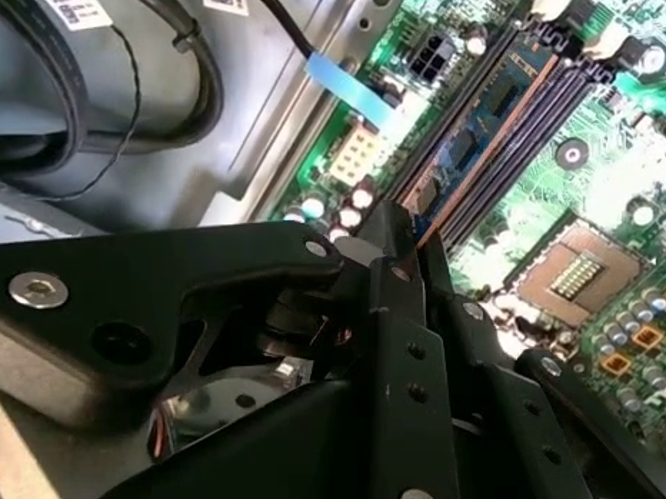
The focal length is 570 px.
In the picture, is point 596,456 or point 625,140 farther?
point 625,140

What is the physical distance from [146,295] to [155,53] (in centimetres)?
15.3

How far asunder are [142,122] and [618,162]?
0.582 ft

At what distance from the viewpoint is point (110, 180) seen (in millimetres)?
233

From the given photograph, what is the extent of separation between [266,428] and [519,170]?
0.153 m

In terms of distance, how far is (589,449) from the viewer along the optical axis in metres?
0.096

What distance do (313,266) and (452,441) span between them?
0.047 m

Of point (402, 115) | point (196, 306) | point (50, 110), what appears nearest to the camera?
point (196, 306)

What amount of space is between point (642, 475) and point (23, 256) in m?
0.098

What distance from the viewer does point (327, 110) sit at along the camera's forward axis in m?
0.202

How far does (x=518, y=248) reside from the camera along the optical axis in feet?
0.722

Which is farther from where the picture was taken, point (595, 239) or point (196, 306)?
point (595, 239)

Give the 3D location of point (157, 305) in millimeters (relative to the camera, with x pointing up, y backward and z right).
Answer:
(-8, -78, -23)

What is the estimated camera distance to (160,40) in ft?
0.667

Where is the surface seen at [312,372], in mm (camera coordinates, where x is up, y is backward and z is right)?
(-24, -108, -4)

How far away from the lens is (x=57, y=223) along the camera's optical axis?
18.0 centimetres

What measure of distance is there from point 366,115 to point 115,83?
9.8 centimetres

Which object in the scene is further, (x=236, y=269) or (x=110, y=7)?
(x=110, y=7)

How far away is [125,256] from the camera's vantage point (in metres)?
0.084

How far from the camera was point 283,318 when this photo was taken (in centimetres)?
10.7

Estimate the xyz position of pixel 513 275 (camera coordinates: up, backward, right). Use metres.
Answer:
(-0.011, -0.226, 0.074)

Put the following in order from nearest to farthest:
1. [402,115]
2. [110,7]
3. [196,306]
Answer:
[196,306] < [402,115] < [110,7]

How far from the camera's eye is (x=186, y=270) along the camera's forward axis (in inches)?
3.44
